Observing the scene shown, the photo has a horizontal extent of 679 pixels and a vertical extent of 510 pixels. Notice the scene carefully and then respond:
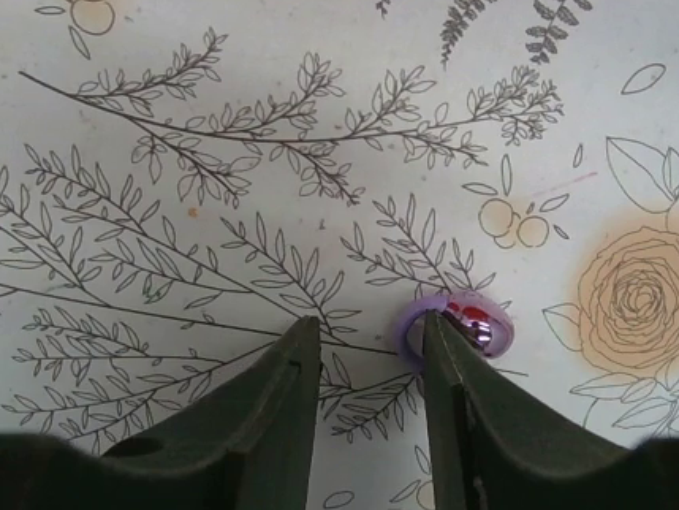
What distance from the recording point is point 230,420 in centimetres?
8.6

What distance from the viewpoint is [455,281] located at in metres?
0.155

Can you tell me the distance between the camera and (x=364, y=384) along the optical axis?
0.158m

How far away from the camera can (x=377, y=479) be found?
0.165m

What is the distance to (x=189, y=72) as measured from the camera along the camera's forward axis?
0.456 ft

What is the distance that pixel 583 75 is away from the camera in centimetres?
14.7

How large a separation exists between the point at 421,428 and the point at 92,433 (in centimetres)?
8.2

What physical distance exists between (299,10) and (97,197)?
62 mm

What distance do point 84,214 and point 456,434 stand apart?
99mm

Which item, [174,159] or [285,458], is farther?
[174,159]

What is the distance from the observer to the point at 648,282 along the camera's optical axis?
0.524ft

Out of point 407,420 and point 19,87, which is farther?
point 407,420

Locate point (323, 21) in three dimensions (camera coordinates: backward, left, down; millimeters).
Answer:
(-139, 3, -52)

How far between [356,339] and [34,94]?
0.092 m

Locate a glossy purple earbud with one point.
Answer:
(464,328)

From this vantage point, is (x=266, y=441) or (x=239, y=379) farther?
(x=239, y=379)

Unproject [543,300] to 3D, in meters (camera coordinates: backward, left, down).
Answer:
(-0.158, -0.053, 0.012)

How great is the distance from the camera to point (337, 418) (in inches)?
6.29
